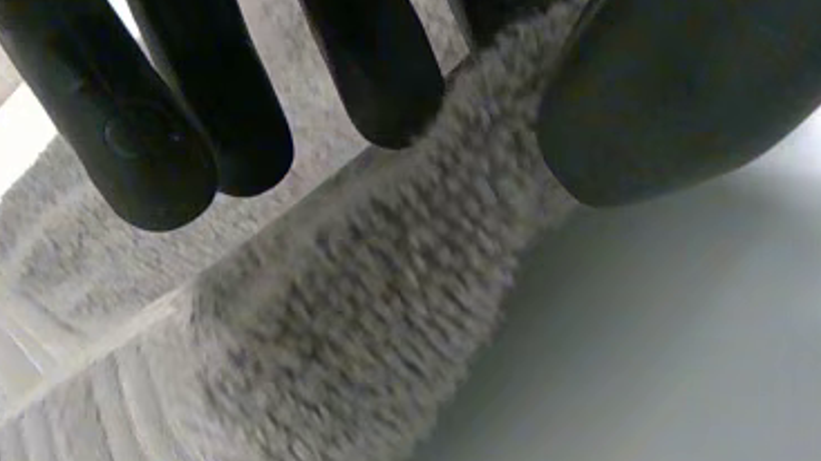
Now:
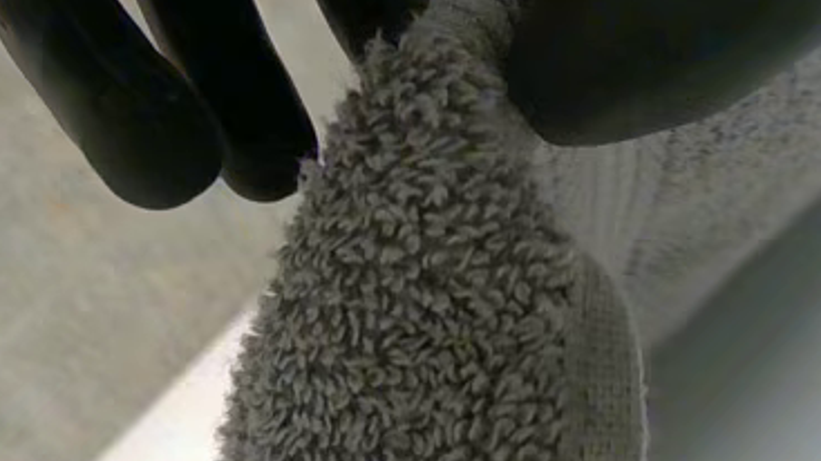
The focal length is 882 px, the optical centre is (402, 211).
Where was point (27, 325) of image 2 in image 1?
out of view
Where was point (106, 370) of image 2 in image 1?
out of view
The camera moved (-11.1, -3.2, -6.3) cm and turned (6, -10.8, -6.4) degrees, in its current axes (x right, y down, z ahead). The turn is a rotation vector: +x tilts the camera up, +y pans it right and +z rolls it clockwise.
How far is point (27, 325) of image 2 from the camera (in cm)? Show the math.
Match in image 1: out of view, so can't triangulate
Depth ≈ 66.5 cm
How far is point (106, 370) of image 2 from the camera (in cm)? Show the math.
Match in image 1: out of view, so can't triangulate
Depth ≈ 69.0 cm
